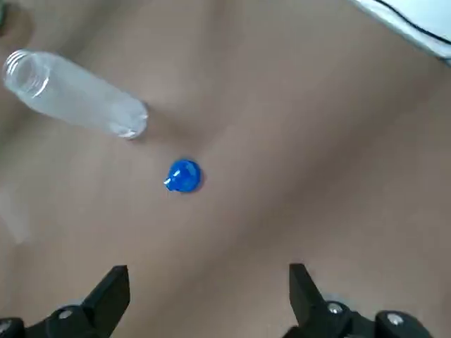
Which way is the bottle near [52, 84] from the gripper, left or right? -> Left, no doubt.
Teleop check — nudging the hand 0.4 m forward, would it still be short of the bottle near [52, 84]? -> no
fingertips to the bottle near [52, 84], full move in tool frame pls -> Move the gripper 0.233 m to the left, 0.146 m up and 0.236 m forward.
